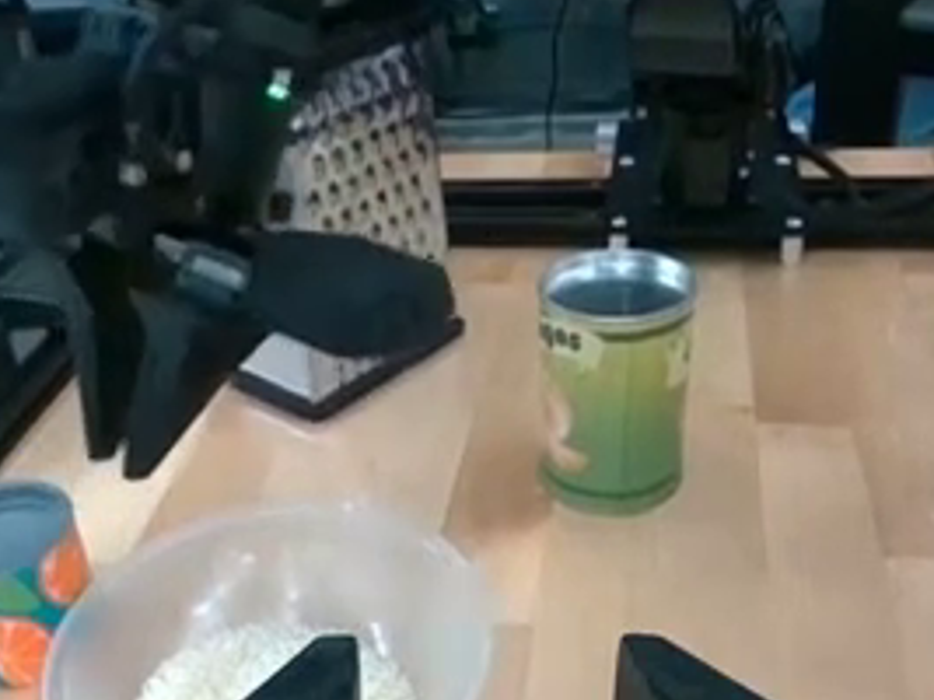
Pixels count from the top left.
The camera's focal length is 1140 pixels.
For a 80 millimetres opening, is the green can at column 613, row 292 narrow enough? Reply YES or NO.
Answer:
YES
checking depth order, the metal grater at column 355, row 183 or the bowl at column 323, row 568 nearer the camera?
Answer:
The bowl
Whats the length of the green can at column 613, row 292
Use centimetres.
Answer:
11.7 centimetres
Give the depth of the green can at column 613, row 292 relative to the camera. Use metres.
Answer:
0.494 metres
